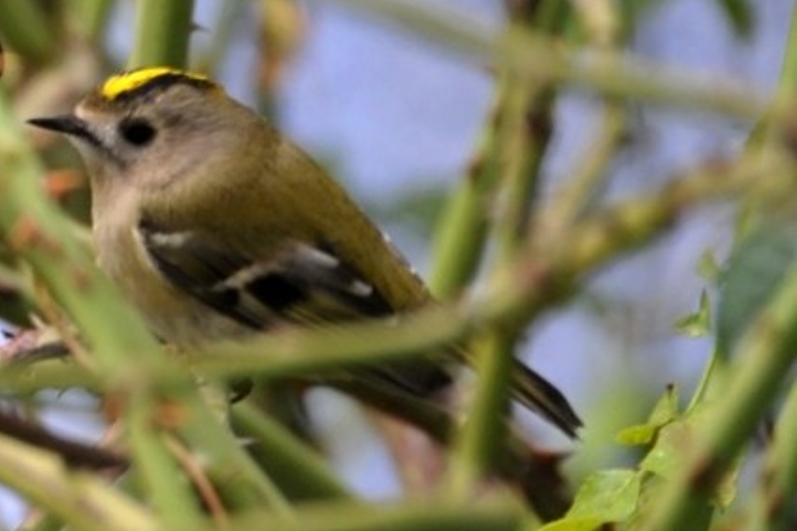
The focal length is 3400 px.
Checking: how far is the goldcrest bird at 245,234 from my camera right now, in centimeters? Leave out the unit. 46.2
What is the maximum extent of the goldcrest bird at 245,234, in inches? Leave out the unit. 3.3
